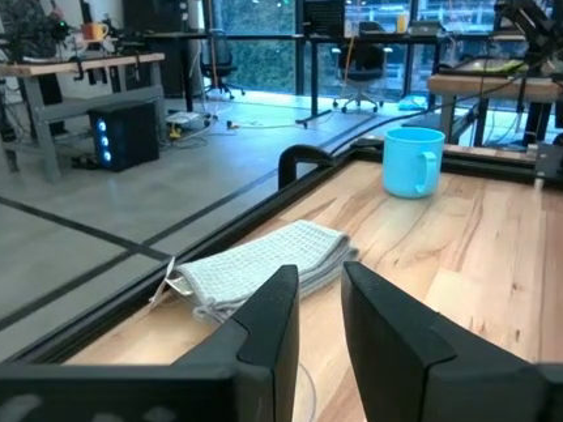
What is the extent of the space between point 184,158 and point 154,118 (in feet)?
1.39

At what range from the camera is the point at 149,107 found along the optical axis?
3.51 metres

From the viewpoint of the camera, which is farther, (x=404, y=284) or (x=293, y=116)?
(x=293, y=116)

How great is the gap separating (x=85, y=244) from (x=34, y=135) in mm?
1444

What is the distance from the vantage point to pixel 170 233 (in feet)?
7.98

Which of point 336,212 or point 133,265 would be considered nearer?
point 336,212

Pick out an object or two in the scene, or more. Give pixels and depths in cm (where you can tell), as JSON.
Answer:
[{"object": "bright-blue mug", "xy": [414, 160], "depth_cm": 59.7}, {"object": "folded grey-blue cloth block", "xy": [263, 268]}]

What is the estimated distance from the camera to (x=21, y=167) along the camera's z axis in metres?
3.59

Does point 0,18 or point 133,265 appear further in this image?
point 0,18

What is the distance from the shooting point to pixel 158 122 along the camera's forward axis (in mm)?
3770

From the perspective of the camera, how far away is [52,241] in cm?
238.2

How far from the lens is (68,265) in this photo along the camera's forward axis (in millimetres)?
2120

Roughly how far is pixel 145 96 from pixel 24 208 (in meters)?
1.41

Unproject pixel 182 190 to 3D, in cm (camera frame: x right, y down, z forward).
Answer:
(-71.6, -15.1, 304.7)

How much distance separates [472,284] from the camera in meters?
0.43

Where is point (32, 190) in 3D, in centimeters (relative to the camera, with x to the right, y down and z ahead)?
(-187.3, -15.7, 314.0)

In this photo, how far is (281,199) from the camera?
2.001 feet

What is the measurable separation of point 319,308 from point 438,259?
16.5 cm
